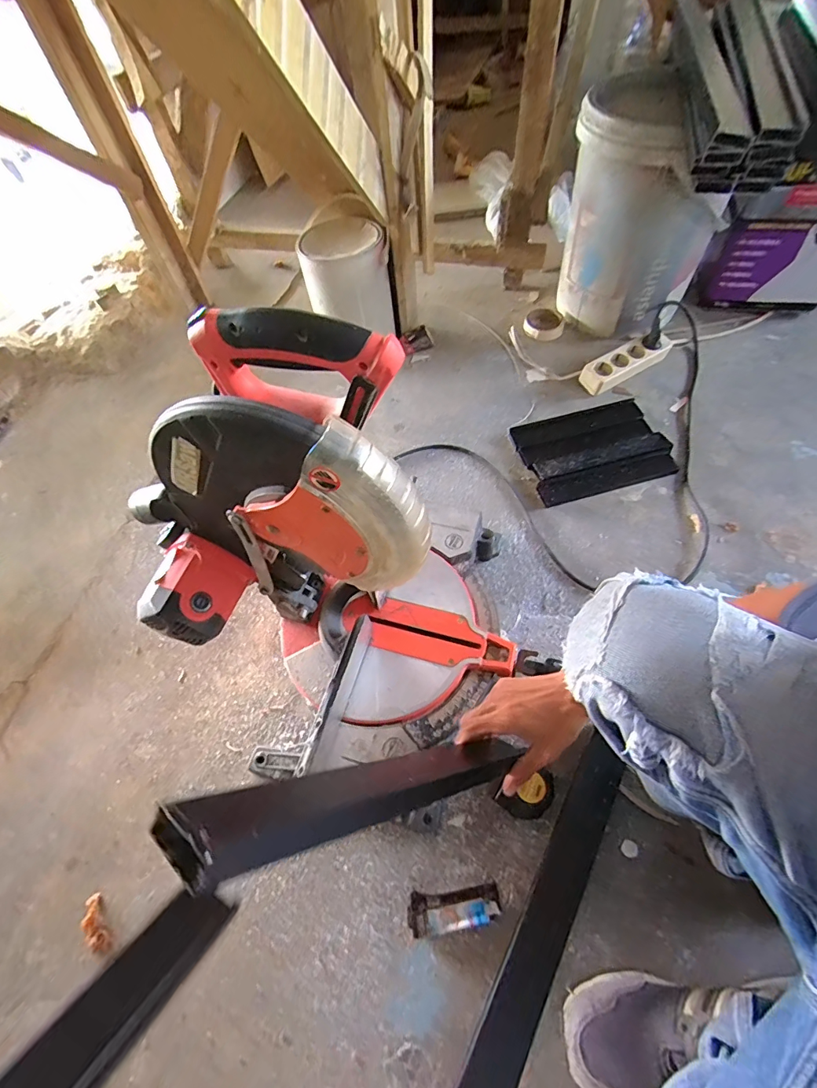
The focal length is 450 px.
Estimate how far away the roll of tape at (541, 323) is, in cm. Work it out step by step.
Opposite edges: (522, 325), (564, 325)
Actual span ≈ 9.8 cm
Span in the image = 564 − 522 = 42 px
Distance = focal length × actual span / span in the image = 450 × 9.8 / 42 = 105.0 cm
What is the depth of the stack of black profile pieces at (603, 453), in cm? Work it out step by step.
Opposite edges: (526, 468), (661, 433)
Actual span ≈ 25.9 cm
Span in the image = √((661 − 526)² + (468 − 433)²) = 139 px
Distance = focal length × actual span / span in the image = 450 × 25.9 / 139 = 83.8 cm
